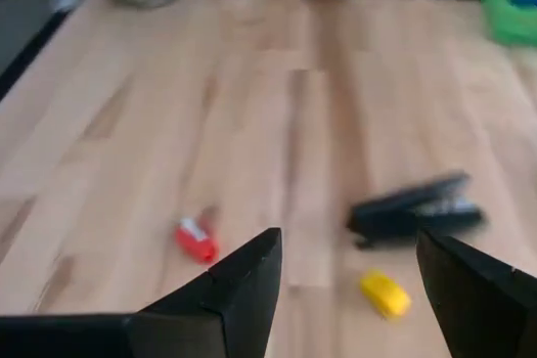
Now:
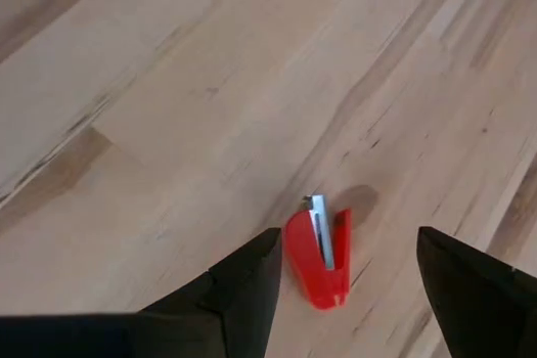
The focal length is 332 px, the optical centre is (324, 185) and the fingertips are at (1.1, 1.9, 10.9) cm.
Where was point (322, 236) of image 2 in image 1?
[194, 234]
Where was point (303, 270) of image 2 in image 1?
[187, 249]
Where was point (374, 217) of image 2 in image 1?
[219, 216]
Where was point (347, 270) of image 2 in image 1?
[214, 244]
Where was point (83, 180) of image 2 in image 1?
[72, 278]
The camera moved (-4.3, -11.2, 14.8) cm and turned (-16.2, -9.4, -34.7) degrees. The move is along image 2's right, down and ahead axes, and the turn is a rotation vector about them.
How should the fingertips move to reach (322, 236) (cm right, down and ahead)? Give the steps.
Same point in image 1: (194, 234)
Lens distortion: small
Without the rotation = (194, 234) rotated by (16.2, 9.4, 34.7) degrees = (271, 79)
Disparity in y = 79 − 236 = -157 px
Pixels from centre = 79 − 185 = -106 px
Depth = (focal length × move down − pixels from centre × move ahead) ÷ disparity = (332 × (-11.2) − (-106) × 14.8) ÷ (-157) = (-3718.4 − (-1568.8)) ÷ (-157) = -2149.6 ÷ (-157) = 13.7 cm
Right of the camera = (x − centre x) × depth ÷ focal length = (322 − 324) × 13.7 ÷ 332 = -0.1 cm
Down from the camera = (y − centre y) × depth ÷ focal length = (236 − 185) × 13.7 ÷ 332 = 2.1 cm
From the fingertips = (right, down, depth) − fingertips = (-0.1, 2.1, 13.7) − (1.1, 1.9, 10.9) = (-1.2, 0.2, 2.8) cm
Between the fingers? no
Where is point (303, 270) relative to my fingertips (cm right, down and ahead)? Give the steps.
Same point in image 1: (187, 249)
Lens distortion: small
Without the rotation = (187, 249) rotated by (16.2, 9.4, 34.7) degrees = (259, 88)
Disparity in y = 88 − 270 = -182 px
Pixels from centre = 88 − 185 = -97 px
Depth = (focal length × move down − pixels from centre × move ahead) ÷ disparity = (332 × (-11.2) − (-97) × 14.8) ÷ (-182) = (-3718.4 − (-1435.6)) ÷ (-182) = -2282.8 ÷ (-182) = 12.5 cm
Right of the camera = (x − centre x) × depth ÷ focal length = (303 − 324) × 12.5 ÷ 332 = -0.8 cm
Down from the camera = (y − centre y) × depth ÷ focal length = (270 − 185) × 12.5 ÷ 332 = 3.2 cm
From the fingertips = (right, down, depth) − fingertips = (-0.8, 3.2, 12.5) − (1.1, 1.9, 10.9) = (-1.9, 1.3, 1.6) cm
Between the fingers? no
